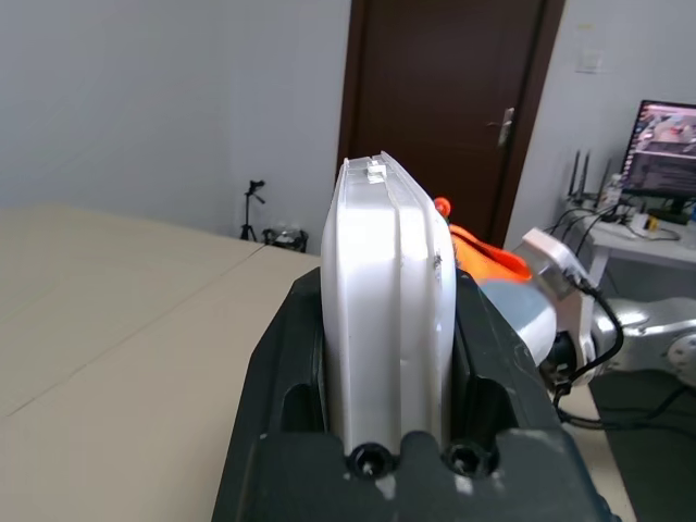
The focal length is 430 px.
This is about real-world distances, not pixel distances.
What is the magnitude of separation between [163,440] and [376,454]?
0.391 m

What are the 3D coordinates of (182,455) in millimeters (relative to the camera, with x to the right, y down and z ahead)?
(-148, 170, 378)

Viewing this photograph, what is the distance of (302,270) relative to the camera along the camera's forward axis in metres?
0.804

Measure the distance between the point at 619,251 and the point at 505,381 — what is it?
1515 millimetres

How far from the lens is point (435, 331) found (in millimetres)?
86

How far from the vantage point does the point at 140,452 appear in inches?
14.65

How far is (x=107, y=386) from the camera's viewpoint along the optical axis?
0.442m

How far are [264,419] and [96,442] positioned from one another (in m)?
0.391

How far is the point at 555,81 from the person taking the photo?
1881 millimetres

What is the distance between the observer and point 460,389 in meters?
0.082

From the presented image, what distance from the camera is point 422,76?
1997 millimetres

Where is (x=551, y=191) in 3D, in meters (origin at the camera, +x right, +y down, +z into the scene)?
(0.962, -0.337, 2.036)

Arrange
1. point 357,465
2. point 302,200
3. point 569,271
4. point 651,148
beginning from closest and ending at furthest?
point 357,465
point 569,271
point 651,148
point 302,200

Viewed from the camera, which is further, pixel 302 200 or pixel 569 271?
pixel 302 200

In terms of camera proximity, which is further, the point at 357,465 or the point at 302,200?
the point at 302,200

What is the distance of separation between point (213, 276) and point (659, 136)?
5.726 feet

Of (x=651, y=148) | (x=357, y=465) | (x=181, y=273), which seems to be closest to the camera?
(x=357, y=465)

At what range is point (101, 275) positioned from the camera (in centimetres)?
65.9

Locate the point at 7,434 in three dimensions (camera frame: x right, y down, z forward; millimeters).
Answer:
(-294, 148, 366)

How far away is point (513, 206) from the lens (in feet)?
6.863

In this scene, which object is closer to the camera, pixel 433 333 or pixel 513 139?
pixel 433 333

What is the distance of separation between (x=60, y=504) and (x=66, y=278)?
1.325 feet

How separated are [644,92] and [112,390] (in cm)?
220.0
